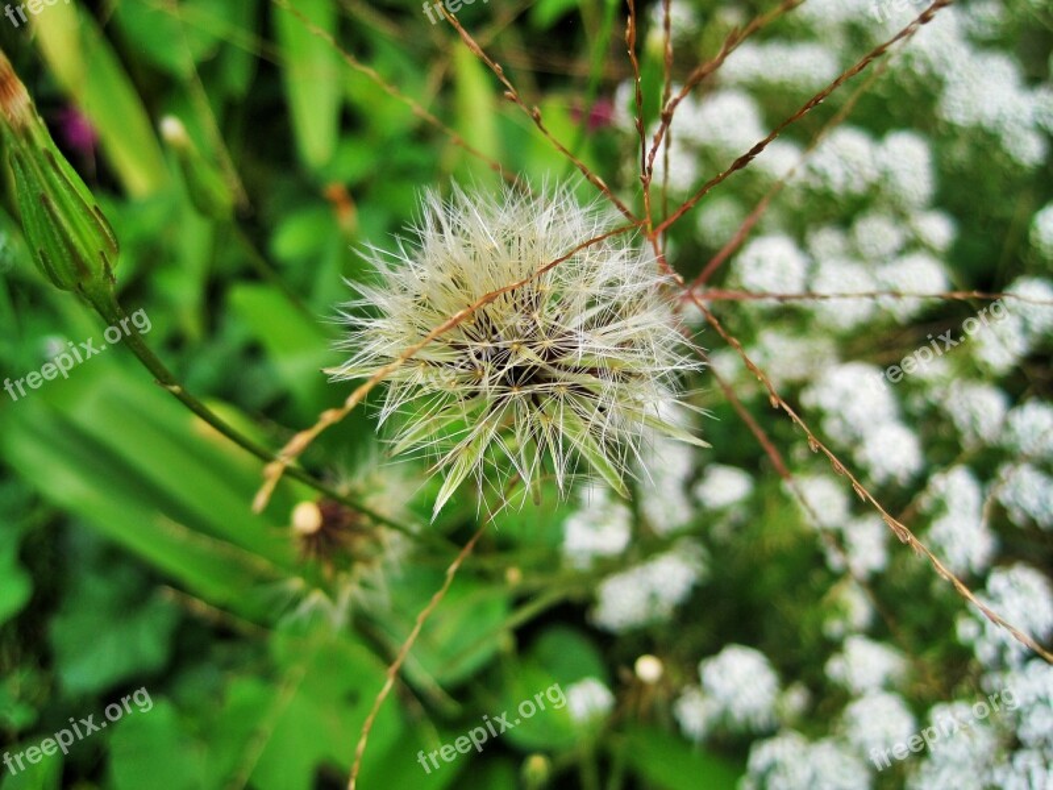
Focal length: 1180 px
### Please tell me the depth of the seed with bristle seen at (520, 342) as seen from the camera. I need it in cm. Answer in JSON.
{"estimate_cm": 12.4}

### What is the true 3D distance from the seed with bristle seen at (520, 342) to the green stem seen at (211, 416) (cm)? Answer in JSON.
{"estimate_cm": 3.3}

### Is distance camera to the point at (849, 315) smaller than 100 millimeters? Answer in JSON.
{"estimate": false}

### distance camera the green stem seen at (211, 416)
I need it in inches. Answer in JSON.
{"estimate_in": 4.7}

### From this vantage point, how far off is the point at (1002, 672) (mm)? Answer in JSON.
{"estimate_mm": 163}

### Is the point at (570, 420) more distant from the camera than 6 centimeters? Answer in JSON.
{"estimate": true}

